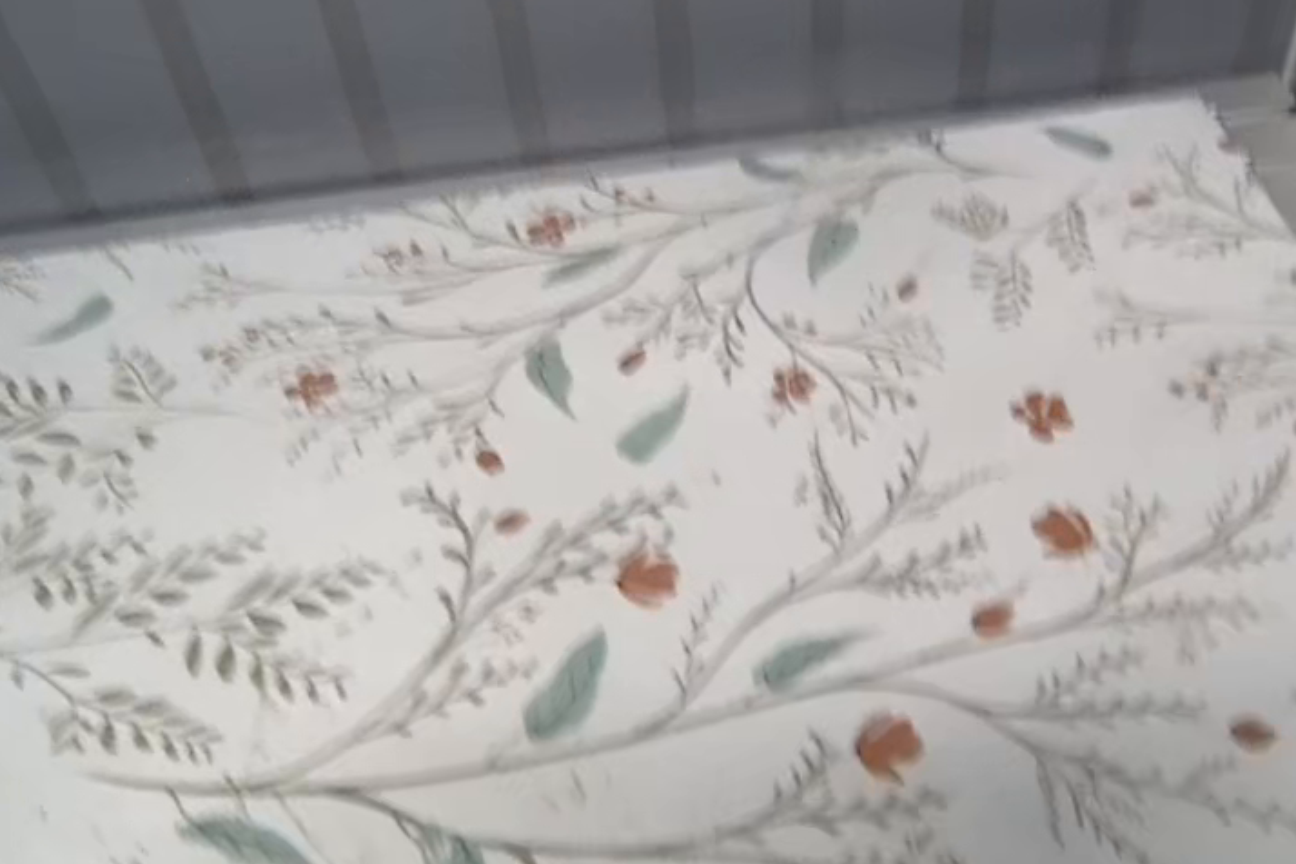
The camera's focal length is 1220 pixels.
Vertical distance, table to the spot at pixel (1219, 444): 0 centimetres.
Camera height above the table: 24 centimetres.
